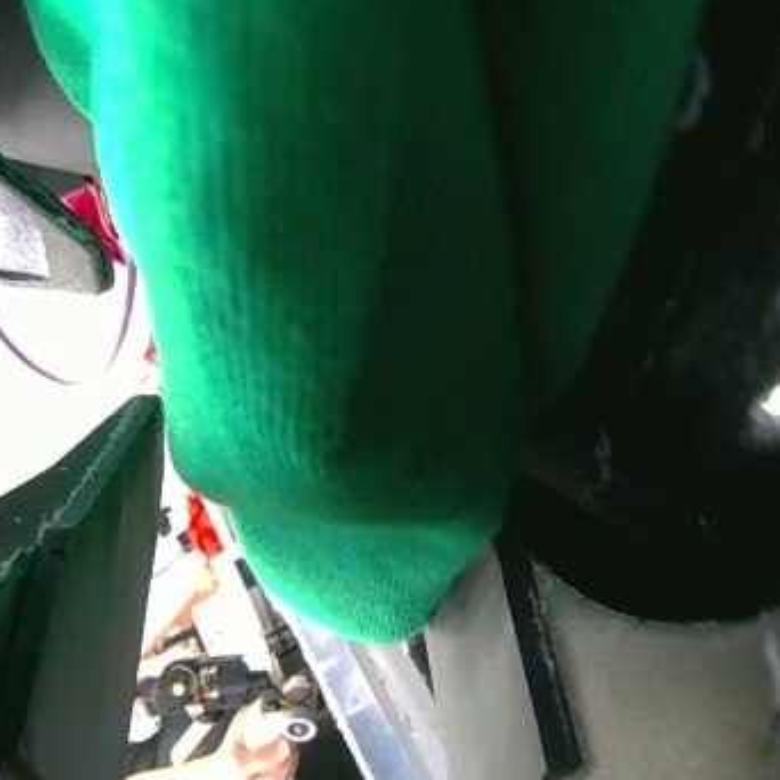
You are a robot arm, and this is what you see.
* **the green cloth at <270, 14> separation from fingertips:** 10 centimeters.
